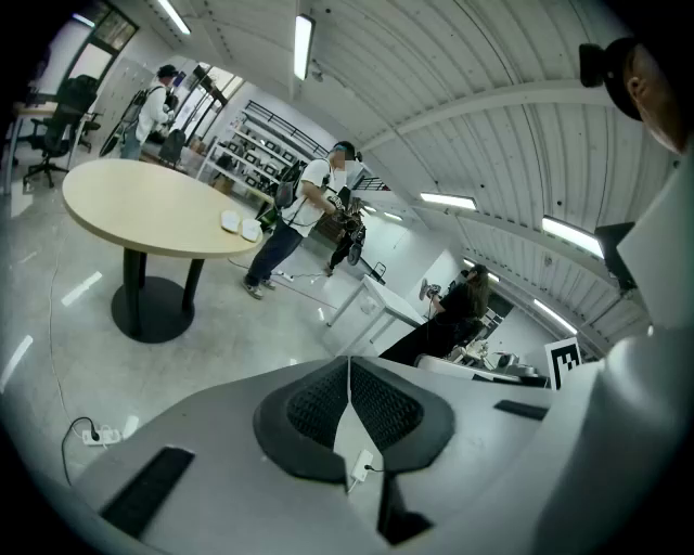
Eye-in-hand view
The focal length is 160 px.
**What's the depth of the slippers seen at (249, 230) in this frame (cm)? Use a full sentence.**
From the viewpoint of this photo, the slippers seen at (249, 230) is 74cm away.

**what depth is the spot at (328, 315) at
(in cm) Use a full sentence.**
From where the picture was taken, the spot at (328, 315) is about 216cm away.

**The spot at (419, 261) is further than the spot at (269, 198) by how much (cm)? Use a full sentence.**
The range offset of the spot at (419, 261) beyond the spot at (269, 198) is 272cm.

